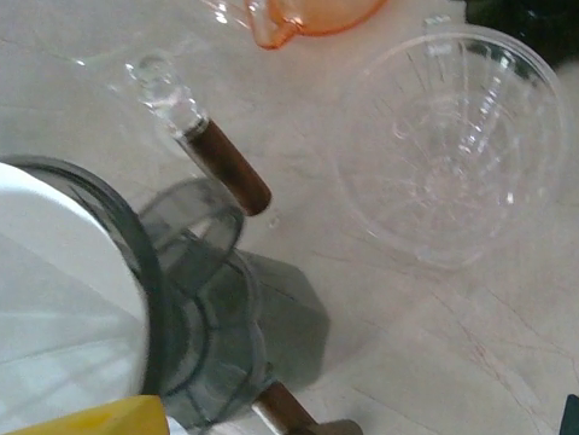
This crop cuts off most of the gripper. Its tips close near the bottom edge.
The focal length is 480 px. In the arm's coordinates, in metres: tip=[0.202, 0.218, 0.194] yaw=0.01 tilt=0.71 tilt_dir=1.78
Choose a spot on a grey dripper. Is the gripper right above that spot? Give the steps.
Grey dripper: at (208, 313)
Going straight down, the gripper lands at: (418, 375)
Offset right in the image ≈ -0.078 m
Offset up in the image ≈ 0.029 m
Image right, in the arm's axes = (cos(yaw), sin(yaw)) = (cos(0.01), sin(0.01)) = (1.000, 0.010)
Image up, in the arm's axes = (-sin(yaw), cos(yaw)) = (-0.010, 1.000)
Move = offset right × image right + offset up × image up = -0.078 × (1.000, 0.010) + 0.029 × (-0.010, 1.000) = (-0.078, 0.028) m
New position = tip + move = (0.202, 0.218) + (-0.078, 0.028) = (0.124, 0.246) m
Distance to move = √((-0.078)² + 0.028²) = 0.083 m
Lined up (within 0.02 m)? 0.083 ≥ 0.02, so no
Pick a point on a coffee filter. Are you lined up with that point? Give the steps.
Coffee filter: at (37, 300)
Going straight down, the gripper lands at: (418, 375)
Offset right in the image ≈ -0.118 m
Offset up in the image ≈ 0.031 m
Image right, in the arm's axes = (cos(yaw), sin(yaw)) = (cos(0.01), sin(0.01)) = (1.000, 0.010)
Image up, in the arm's axes = (-sin(yaw), cos(yaw)) = (-0.010, 1.000)
Move = offset right × image right + offset up × image up = -0.118 × (1.000, 0.010) + 0.031 × (-0.010, 1.000) = (-0.118, 0.030) m
New position = tip + move = (0.202, 0.218) + (-0.118, 0.030) = (0.084, 0.248) m
Distance to move = √((-0.118)² + 0.030²) = 0.122 m
Lined up (within 0.02 m)? 0.122 ≥ 0.02, so no
